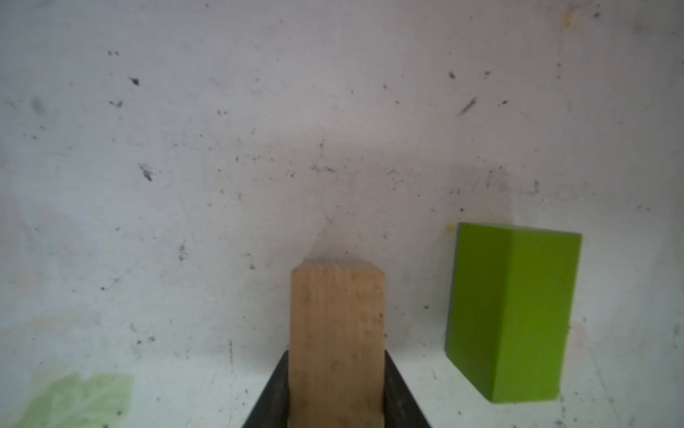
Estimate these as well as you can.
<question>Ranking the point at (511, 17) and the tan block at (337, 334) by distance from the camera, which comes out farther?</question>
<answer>The point at (511, 17).</answer>
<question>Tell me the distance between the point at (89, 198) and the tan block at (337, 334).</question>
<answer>0.102 m.</answer>
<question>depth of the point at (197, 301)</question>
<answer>0.098 m.</answer>
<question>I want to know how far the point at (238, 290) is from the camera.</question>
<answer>0.100 m.</answer>
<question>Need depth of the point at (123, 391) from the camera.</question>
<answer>0.097 m.</answer>
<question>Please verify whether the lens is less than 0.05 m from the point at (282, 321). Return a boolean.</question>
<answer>False</answer>
